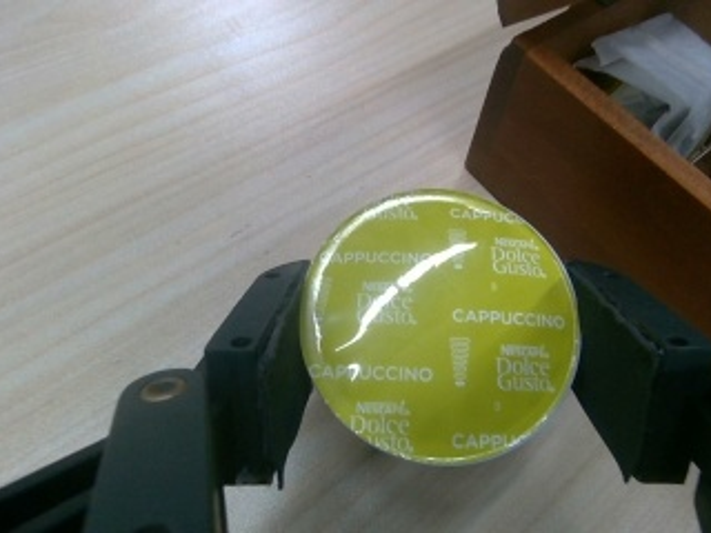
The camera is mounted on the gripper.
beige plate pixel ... can't see any beige plate
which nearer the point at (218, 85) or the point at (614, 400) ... point at (614, 400)
